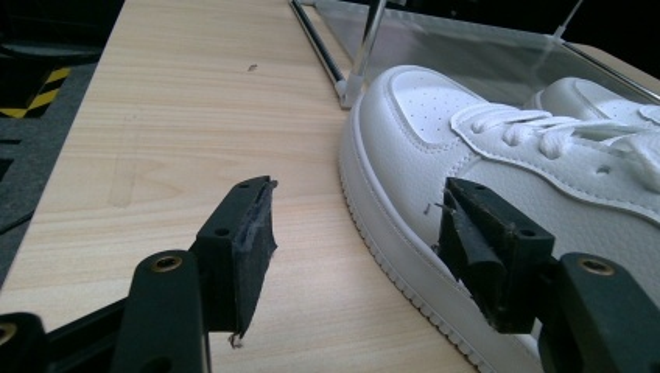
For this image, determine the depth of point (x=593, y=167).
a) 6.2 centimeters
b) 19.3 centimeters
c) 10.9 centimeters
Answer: c) 10.9 centimeters
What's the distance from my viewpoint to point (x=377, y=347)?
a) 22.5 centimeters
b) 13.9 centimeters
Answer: b) 13.9 centimeters
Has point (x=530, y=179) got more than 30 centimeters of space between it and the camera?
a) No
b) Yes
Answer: a) No
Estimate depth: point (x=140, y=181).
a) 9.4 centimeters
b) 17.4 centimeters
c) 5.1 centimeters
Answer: b) 17.4 centimeters
